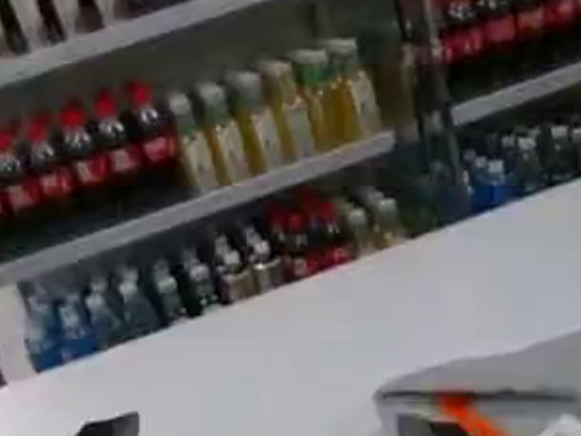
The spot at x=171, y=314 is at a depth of 131 centimetres.
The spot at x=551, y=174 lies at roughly 148 centimetres from the camera.
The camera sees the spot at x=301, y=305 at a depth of 52 centimetres.
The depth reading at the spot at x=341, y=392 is 38 centimetres.
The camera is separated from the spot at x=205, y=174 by 128 centimetres.
